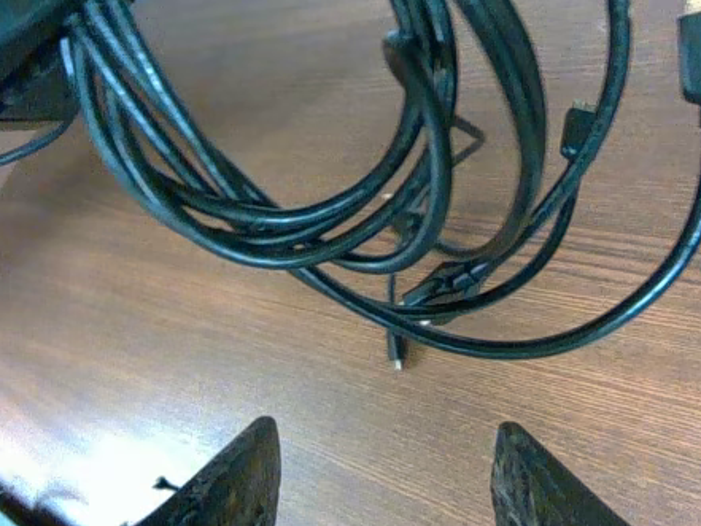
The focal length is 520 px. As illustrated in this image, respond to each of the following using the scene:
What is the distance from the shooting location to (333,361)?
16.33 inches

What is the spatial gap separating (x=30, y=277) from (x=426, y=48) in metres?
0.74

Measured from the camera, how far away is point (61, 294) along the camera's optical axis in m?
0.66

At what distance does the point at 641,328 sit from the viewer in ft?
1.01

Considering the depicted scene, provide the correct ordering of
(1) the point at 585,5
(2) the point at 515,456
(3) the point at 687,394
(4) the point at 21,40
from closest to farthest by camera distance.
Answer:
(2) the point at 515,456 < (4) the point at 21,40 < (3) the point at 687,394 < (1) the point at 585,5

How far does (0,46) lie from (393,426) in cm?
31.2

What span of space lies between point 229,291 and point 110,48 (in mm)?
384

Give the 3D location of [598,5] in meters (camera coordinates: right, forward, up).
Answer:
(0.213, 0.422, 0.221)

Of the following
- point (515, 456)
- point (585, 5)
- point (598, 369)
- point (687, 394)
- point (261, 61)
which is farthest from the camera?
point (261, 61)

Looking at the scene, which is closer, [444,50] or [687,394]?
[444,50]

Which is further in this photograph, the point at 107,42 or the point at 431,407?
the point at 431,407

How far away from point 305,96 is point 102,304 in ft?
1.08

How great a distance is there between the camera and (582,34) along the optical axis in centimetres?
41.8

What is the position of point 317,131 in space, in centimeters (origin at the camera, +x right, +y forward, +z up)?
(-3.3, 54.2, 13.8)

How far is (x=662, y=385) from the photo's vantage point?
0.29 metres

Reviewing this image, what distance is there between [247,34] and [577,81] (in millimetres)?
466

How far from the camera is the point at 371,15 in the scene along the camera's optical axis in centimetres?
57.9

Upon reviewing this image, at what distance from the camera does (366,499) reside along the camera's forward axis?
0.35 m

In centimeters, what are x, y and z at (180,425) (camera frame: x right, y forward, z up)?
(-14.9, 47.1, -14.4)

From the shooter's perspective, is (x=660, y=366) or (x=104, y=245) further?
(x=104, y=245)

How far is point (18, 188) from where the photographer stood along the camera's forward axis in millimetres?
855

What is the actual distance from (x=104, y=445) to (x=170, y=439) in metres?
0.09

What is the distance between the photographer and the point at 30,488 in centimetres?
54.1
